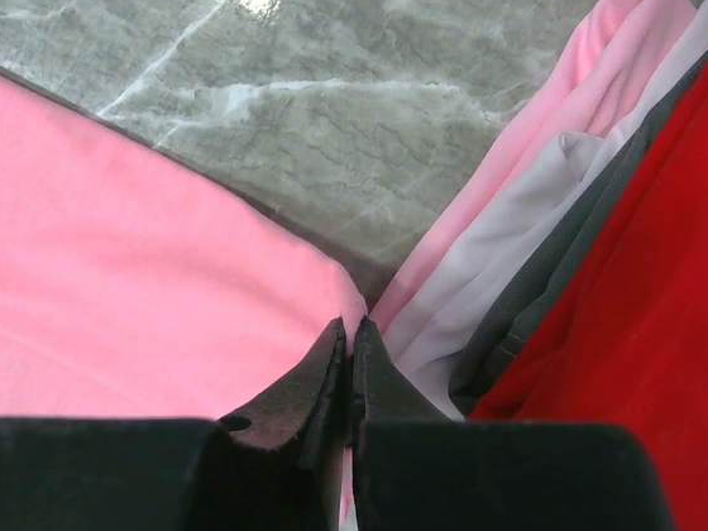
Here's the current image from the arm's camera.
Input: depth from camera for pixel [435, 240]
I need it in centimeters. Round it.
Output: Looks like 18 centimeters.
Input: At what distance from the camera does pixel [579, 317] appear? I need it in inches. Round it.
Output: 5 inches from the camera.
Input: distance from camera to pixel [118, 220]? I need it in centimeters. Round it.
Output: It's about 19 centimeters away.
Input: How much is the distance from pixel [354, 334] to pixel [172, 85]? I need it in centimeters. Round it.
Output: Around 12 centimeters, point to point.
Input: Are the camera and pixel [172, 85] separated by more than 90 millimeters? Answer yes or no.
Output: yes
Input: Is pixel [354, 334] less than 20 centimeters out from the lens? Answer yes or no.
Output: yes
